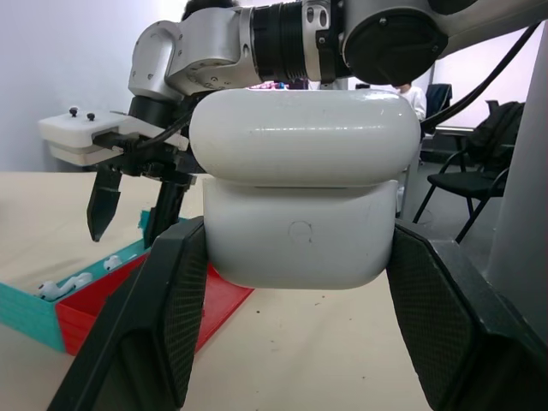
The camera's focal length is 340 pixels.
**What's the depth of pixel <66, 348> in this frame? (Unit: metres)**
approximately 0.219 m

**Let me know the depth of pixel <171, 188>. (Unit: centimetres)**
approximately 28.6 cm

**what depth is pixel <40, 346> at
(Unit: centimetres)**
approximately 23.3 cm

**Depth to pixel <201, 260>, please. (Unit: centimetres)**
approximately 8.7 cm

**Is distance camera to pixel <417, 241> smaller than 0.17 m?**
yes

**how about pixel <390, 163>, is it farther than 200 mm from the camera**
no

